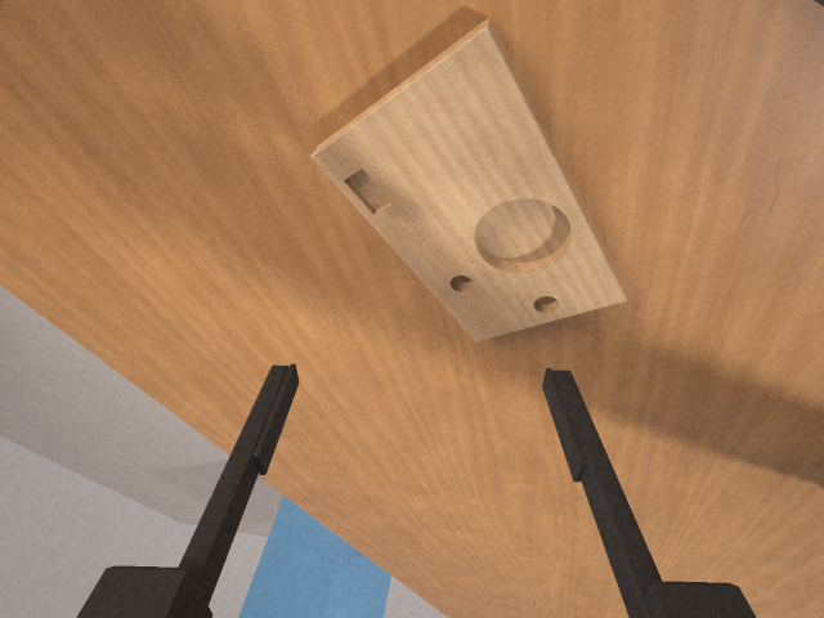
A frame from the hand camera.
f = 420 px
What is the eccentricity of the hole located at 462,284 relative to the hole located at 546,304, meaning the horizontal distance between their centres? roughly 4.4 cm
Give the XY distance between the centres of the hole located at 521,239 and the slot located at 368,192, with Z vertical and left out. roughly 7.0 cm
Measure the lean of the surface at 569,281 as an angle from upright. roughly 90 degrees
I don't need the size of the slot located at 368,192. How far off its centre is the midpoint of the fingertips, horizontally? roughly 4.3 cm
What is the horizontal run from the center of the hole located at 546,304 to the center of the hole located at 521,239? roughly 4.4 cm
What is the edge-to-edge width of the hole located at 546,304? roughly 1.3 cm
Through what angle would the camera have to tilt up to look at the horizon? roughly 40 degrees
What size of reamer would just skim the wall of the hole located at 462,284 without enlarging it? roughly 1.2 cm
